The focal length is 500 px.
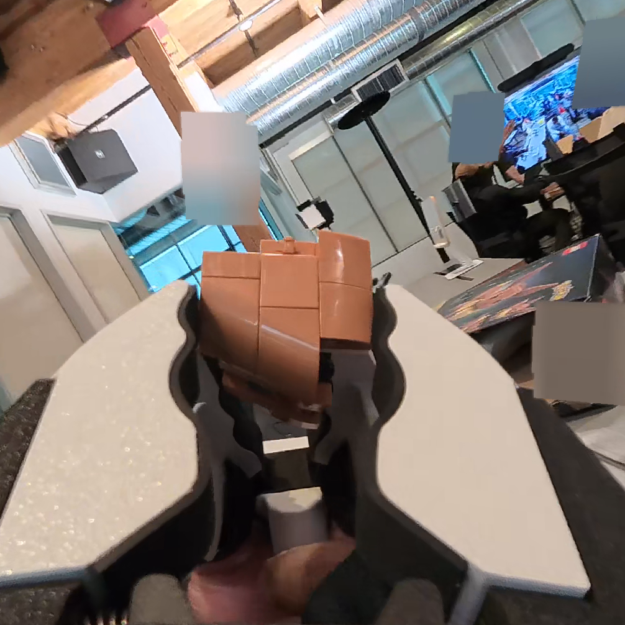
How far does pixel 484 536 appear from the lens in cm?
6.8

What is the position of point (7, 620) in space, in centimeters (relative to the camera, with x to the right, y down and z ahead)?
(-3.5, 3.5, 5.5)

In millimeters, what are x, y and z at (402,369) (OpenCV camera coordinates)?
(17, 11, 98)

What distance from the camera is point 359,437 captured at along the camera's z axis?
178 mm

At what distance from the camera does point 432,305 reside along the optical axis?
1.929 m

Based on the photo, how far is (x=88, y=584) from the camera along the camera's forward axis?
6.0cm

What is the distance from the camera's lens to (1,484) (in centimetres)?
7.0

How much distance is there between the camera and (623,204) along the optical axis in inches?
87.07

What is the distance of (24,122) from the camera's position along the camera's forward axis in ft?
10.531

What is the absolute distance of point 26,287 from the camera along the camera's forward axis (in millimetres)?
2975

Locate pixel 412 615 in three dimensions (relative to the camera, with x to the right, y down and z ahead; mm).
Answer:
(11, 35, 58)

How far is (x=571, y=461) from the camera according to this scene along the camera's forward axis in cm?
8.0
